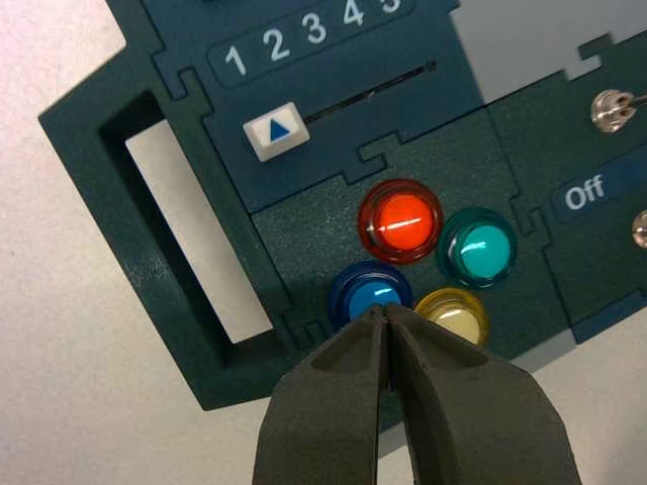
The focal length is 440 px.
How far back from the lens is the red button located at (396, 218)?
158 millimeters
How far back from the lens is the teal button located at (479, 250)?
162 millimeters
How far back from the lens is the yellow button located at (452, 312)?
165 millimeters
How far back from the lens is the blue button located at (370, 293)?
159 millimeters
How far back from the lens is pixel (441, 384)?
81 millimeters
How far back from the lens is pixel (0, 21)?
226 millimeters
